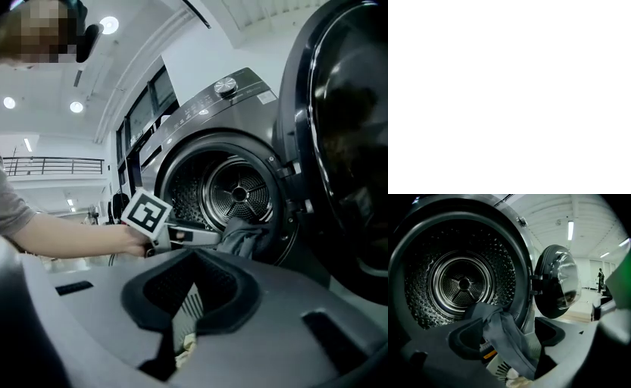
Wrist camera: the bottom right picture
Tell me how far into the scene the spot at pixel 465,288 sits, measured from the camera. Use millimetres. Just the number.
426
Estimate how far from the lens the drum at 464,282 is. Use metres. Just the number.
0.412
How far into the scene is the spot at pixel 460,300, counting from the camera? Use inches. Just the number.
15.8
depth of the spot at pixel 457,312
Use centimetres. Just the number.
36.8
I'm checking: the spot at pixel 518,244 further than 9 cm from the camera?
Yes.
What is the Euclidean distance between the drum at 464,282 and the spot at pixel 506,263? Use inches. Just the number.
15.3
